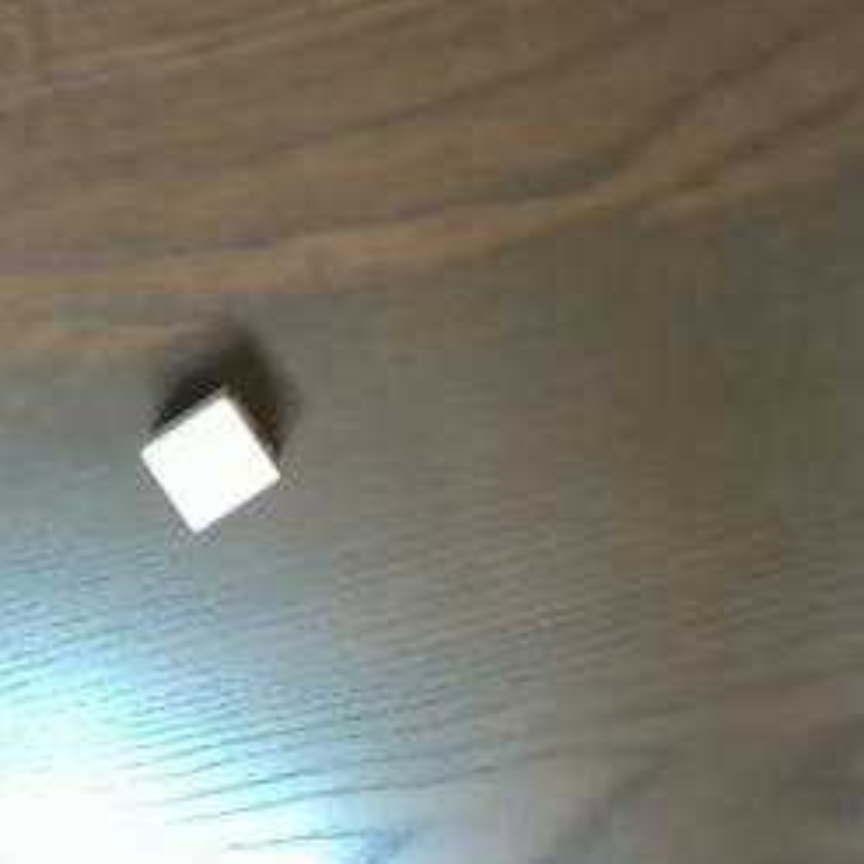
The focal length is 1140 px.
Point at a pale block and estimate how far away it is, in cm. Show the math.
Pixel: (211, 459)
Edge pixels: (165, 491), (255, 431)
Apparent span = √((255 - 165)² + (491 - 431)²) = 108 px
True span ≈ 3.2 cm
Distance from the camera = focal length · true span / apparent span = 1140 · 3.2 / 108 = 33.8 cm
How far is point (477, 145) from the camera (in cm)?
35.3
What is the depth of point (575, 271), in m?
0.360
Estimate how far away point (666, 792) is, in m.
0.387
